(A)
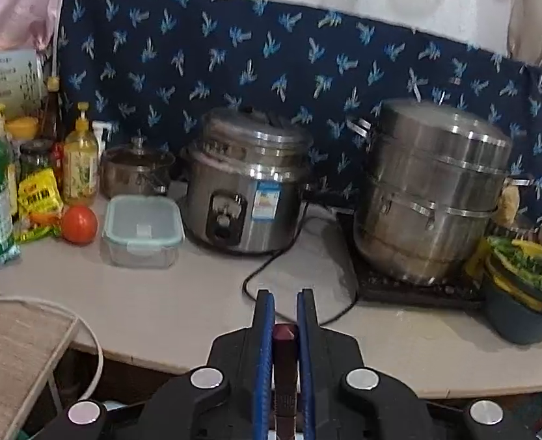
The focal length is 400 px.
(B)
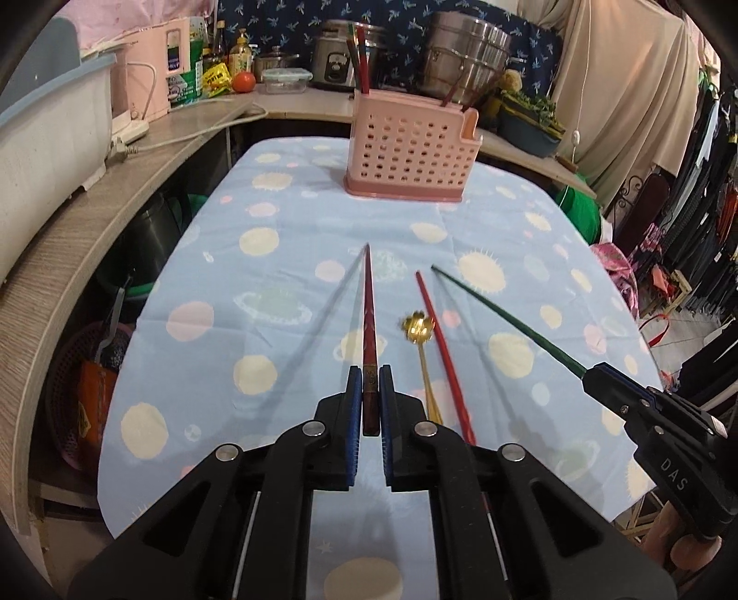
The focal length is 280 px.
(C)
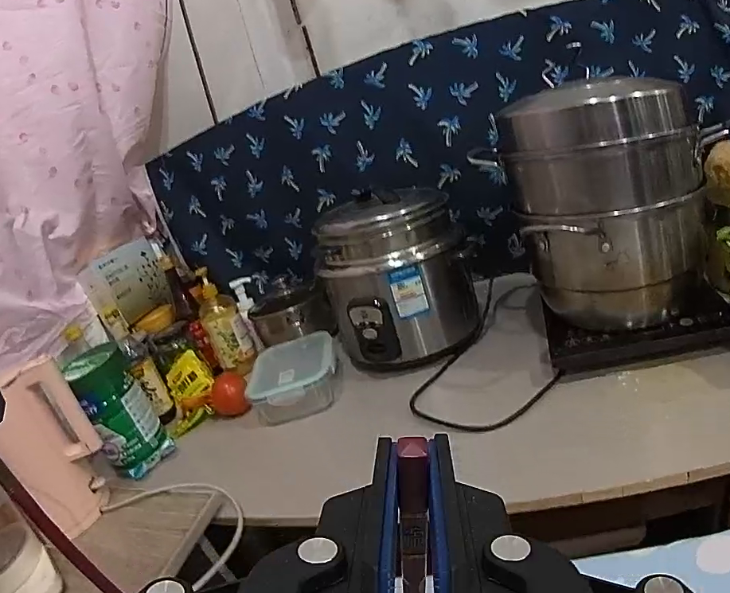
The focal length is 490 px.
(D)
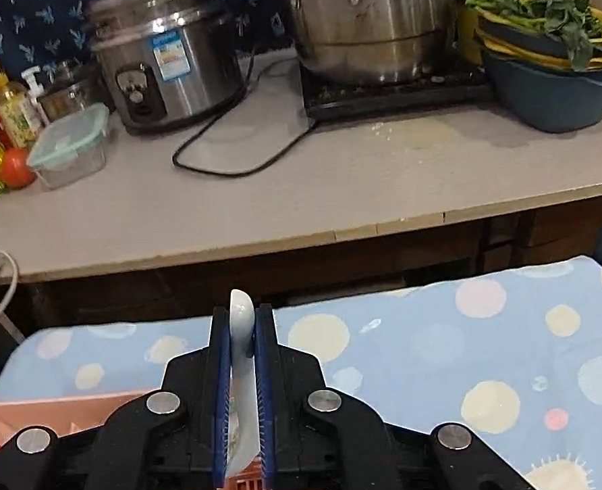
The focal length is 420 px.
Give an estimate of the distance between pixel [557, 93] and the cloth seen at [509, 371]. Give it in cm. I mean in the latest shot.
34.6 cm
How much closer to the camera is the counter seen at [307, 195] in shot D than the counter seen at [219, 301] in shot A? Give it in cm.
18.9 cm
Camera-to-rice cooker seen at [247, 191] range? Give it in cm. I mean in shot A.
72.8 cm
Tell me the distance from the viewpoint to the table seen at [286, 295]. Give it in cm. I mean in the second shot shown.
25.2 cm
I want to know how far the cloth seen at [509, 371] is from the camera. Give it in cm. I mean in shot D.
29.6 cm
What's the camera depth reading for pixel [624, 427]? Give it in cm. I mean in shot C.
49.1 cm
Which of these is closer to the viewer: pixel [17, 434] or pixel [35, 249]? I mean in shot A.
Pixel [17, 434]
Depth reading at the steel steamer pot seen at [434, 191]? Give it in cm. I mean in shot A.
64.4 cm
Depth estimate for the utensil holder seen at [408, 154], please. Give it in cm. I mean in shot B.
33.9 cm
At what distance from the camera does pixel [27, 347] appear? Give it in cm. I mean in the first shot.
42.9 cm
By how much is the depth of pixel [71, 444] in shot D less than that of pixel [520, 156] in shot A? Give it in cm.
84.8 cm
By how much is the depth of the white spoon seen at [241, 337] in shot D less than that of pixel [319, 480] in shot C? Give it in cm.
48.4 cm
